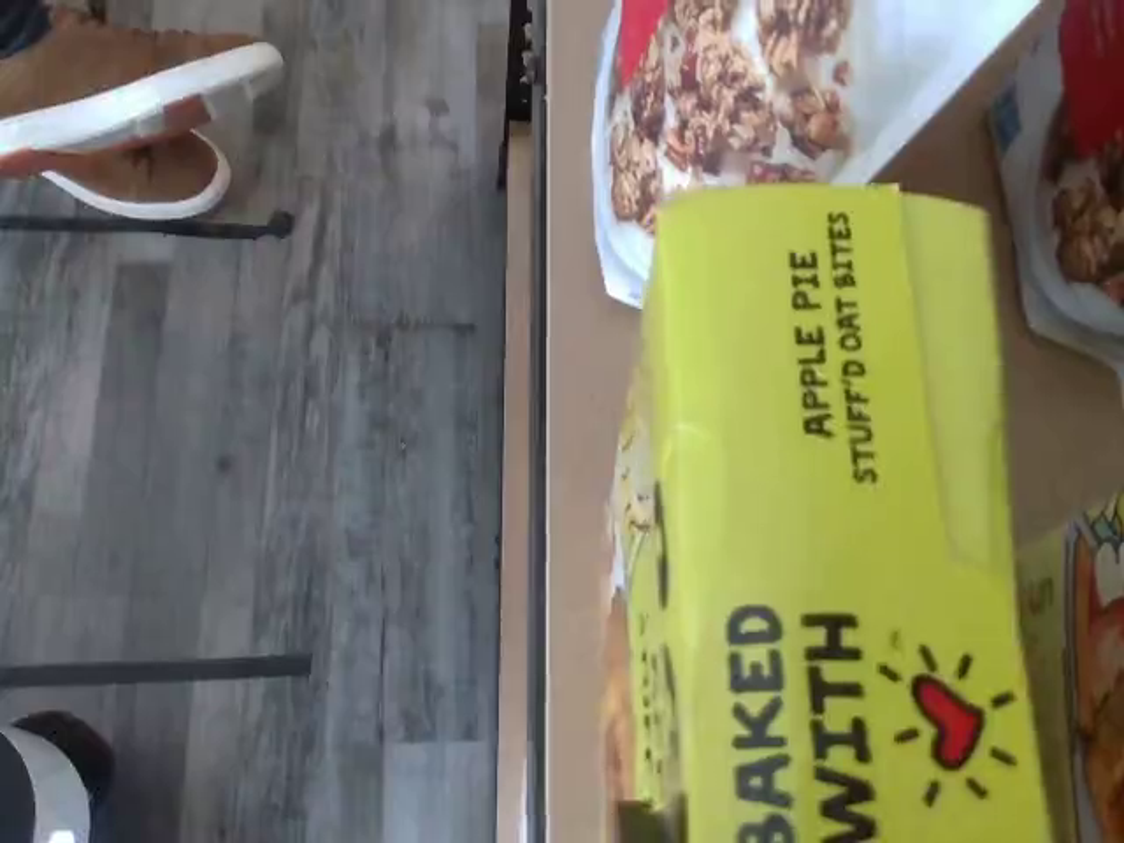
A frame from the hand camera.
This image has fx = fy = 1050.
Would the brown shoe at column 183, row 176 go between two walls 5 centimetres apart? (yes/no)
No
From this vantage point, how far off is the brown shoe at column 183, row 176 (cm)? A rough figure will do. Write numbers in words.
One hundred ten centimetres
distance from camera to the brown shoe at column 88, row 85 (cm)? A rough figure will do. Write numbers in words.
Ninety-nine centimetres
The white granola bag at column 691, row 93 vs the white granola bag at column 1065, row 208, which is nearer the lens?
The white granola bag at column 691, row 93
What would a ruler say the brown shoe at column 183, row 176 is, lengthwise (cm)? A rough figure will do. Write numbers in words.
Sixteen centimetres
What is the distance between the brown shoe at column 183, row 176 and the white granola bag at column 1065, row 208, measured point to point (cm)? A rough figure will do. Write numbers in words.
Ninety-nine centimetres
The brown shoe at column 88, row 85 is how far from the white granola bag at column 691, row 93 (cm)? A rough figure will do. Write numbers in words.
Ninety-two centimetres
